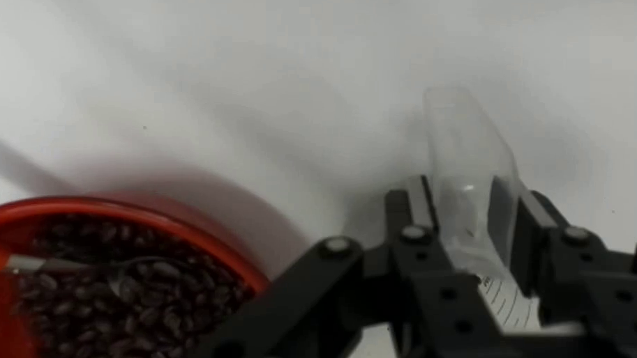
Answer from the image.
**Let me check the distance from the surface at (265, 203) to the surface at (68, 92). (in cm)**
The straight-line distance between the surface at (265, 203) and the surface at (68, 92) is 9.9 cm.

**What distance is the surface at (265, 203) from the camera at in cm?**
The surface at (265, 203) lies at roughly 25.3 cm from the camera.

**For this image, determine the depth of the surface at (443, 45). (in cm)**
The photo places the surface at (443, 45) at a depth of 20.9 cm.

